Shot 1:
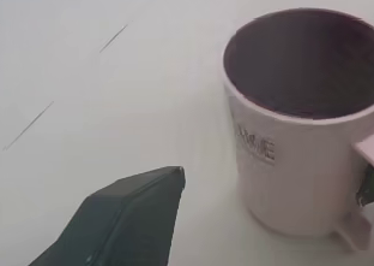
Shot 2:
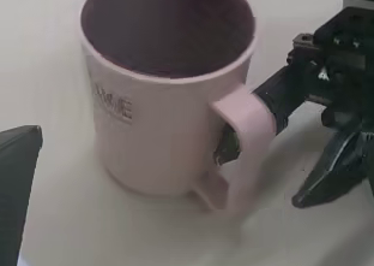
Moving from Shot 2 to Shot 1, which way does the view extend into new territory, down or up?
Up.
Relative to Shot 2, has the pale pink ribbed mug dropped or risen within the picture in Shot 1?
Dropped.
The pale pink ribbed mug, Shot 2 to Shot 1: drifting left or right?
Right.
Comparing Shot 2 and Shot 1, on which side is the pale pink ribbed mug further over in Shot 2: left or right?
Left.
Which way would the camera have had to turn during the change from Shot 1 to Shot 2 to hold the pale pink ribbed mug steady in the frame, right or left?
Left.
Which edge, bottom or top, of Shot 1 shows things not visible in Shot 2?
Top.
